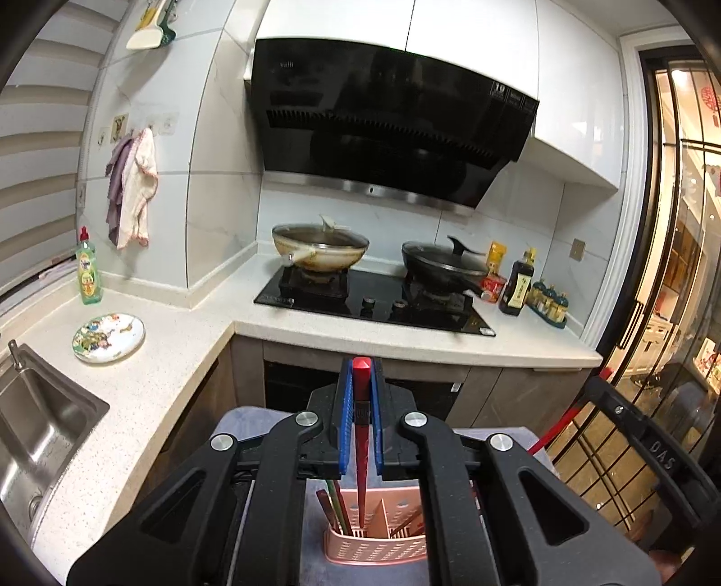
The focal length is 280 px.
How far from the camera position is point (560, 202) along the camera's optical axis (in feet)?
3.708

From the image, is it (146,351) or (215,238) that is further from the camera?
(215,238)

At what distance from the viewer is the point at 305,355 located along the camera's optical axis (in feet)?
2.353

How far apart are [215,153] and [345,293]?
602 mm

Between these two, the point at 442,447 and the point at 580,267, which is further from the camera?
the point at 580,267

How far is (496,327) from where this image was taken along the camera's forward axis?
904mm

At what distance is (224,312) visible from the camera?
680 mm

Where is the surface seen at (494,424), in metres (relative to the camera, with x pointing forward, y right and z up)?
(0.879, 0.505, -0.502)

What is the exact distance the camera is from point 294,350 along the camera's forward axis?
709 millimetres

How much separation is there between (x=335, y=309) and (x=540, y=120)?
3.028ft

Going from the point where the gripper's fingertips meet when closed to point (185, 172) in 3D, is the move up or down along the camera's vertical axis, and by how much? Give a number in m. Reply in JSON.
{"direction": "up", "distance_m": 0.323}

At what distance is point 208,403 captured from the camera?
0.547 m

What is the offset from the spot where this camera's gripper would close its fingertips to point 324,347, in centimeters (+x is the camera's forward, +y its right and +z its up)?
(56.4, -9.5, -10.6)

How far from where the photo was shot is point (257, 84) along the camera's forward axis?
24.81 inches

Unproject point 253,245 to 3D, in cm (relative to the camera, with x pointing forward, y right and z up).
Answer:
(112.4, -46.7, 20.3)

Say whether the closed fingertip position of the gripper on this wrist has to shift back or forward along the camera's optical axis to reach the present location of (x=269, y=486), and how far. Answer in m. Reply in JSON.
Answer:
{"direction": "back", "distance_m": 0.081}

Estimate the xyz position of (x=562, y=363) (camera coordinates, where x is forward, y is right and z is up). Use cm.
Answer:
(76.2, 70.2, -24.7)

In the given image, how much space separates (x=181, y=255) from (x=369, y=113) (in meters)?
0.673

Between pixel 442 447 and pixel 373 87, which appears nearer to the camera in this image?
pixel 442 447

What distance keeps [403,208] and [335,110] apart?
1.793 ft

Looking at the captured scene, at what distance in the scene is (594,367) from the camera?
0.818 m

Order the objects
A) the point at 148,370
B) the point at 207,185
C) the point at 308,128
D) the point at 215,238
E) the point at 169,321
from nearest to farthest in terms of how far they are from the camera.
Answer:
the point at 148,370
the point at 169,321
the point at 207,185
the point at 215,238
the point at 308,128

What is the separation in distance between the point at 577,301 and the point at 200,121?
1.526m

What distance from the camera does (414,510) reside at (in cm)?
27.3

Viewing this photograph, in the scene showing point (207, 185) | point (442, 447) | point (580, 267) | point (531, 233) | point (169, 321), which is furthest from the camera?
point (531, 233)

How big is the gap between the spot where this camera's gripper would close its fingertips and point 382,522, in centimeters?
25.9

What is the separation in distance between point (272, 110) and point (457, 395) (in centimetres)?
109.3
